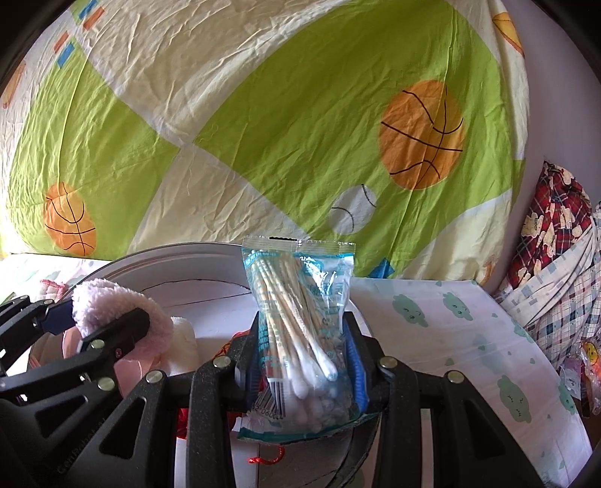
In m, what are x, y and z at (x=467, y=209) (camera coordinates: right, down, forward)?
(0.257, -0.076, 0.288)

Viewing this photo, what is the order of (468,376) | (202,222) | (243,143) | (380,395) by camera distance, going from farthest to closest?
(202,222) > (243,143) > (468,376) > (380,395)

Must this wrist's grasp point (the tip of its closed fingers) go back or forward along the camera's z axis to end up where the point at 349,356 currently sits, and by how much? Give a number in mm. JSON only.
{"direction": "back", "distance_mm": 39}

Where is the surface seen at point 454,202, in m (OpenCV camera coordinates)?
(0.228, -0.085, 0.285)

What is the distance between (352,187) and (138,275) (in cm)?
27.8

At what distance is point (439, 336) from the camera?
0.23 m

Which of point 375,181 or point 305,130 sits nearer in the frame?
point 305,130

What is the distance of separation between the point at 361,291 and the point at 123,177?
14.03 inches

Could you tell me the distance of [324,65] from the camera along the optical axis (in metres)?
0.20

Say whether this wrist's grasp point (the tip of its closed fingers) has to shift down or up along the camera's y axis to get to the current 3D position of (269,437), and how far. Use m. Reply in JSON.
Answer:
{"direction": "down", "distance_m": 0.033}

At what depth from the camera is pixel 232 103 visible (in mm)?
203

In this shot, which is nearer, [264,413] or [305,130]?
[264,413]

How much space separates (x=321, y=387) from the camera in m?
0.08

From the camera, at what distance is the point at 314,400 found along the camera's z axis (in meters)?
0.08

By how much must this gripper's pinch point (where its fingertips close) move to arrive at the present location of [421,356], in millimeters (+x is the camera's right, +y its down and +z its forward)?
(123, 66, 74)

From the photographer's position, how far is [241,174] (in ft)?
0.86

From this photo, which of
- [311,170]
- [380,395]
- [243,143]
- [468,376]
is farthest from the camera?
[311,170]

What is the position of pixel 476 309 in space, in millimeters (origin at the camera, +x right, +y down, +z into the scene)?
(268, 79, 277)

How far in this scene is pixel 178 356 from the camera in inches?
5.61

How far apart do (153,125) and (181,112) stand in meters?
0.04

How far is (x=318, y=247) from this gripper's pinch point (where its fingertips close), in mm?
45

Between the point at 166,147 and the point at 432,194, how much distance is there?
0.35 meters

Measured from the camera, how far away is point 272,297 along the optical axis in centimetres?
11.3

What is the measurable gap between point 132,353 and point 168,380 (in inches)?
2.97

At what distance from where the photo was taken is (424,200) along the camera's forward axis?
0.28 meters

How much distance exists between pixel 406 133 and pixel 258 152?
187mm
